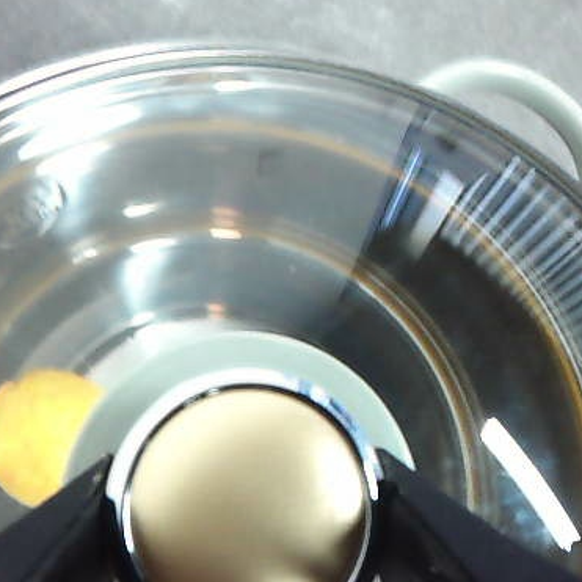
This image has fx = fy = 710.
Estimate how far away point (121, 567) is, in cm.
10.5
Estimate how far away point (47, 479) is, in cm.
22.8
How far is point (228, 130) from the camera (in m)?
0.19
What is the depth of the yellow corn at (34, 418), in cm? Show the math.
Real span ≈ 4.3 cm
Edges: (4, 490), (56, 369)
Span in pixels = √((56 − 4)² + (490 − 369)²) = 132 px
Distance = focal length × real span / span in pixels = 710 × 4.3 / 132 = 23.1 cm
